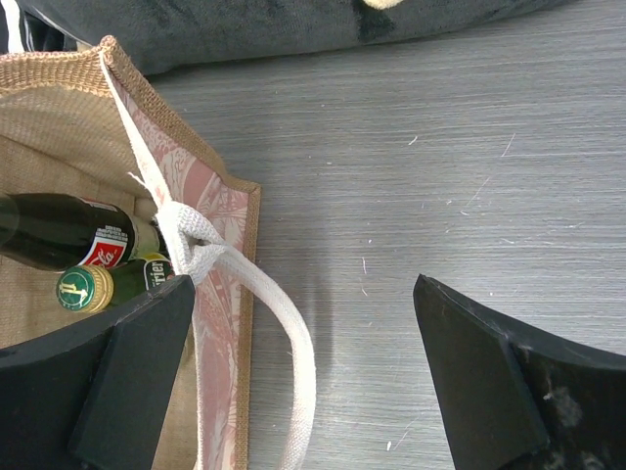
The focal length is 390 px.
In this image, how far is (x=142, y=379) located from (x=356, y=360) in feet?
0.964

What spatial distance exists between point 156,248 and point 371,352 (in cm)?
22.4

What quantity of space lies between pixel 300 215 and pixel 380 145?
0.357ft

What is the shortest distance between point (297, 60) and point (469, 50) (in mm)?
180

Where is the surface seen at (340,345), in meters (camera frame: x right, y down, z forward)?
(0.033, 0.103, 0.376)

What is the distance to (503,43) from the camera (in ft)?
1.282

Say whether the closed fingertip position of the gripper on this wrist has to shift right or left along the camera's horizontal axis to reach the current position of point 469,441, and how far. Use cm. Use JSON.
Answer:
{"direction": "right", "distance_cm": 4.5}

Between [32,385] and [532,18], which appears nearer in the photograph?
[32,385]

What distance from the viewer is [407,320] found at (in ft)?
1.218

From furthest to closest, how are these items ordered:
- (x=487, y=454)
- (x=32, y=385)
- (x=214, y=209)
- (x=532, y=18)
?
(x=532, y=18), (x=214, y=209), (x=487, y=454), (x=32, y=385)

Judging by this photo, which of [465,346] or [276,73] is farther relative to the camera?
[276,73]

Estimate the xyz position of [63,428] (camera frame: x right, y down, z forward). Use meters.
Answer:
(-0.047, 0.036, 0.072)

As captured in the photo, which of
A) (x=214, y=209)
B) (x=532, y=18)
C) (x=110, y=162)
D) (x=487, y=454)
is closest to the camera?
(x=487, y=454)

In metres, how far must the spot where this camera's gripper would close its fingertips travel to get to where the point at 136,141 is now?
0.090

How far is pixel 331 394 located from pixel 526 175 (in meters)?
0.286

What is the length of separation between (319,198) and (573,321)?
26.6cm

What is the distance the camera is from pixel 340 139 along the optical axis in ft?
1.314

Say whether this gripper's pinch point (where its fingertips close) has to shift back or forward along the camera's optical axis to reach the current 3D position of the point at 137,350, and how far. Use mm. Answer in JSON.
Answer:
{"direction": "back", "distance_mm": 47}

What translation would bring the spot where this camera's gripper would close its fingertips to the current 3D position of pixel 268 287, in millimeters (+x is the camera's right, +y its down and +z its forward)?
(-20, 10, 73)

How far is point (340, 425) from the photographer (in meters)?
0.367

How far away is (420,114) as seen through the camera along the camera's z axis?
0.393m

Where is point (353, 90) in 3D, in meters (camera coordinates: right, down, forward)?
(0.049, -0.157, 0.405)

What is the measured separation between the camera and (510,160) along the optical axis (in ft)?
1.235

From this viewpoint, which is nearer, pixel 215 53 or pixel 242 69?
pixel 215 53

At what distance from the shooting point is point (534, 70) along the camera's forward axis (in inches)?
15.11

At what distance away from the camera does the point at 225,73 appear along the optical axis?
1.396 feet

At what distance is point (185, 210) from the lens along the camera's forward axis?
6.11 inches
